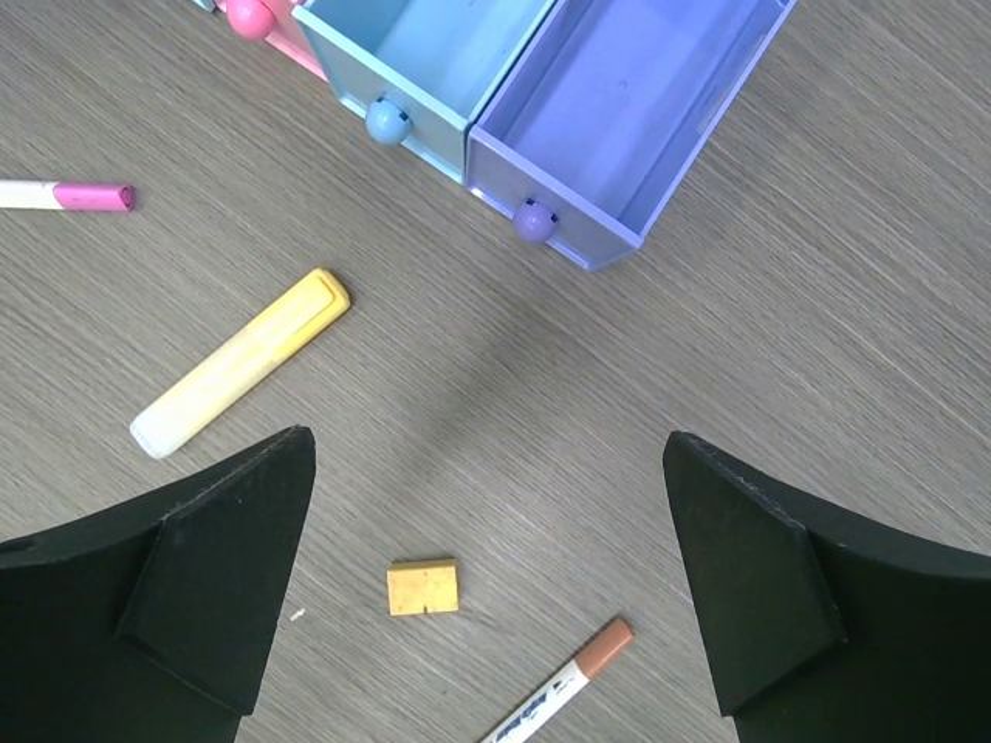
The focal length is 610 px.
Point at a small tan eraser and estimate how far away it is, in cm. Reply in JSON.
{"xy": [421, 587], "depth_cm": 28.1}
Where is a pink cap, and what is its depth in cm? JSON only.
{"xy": [78, 197], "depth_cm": 27.8}
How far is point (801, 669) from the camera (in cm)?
8.4
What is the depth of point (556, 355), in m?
0.294
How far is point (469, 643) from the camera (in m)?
0.294
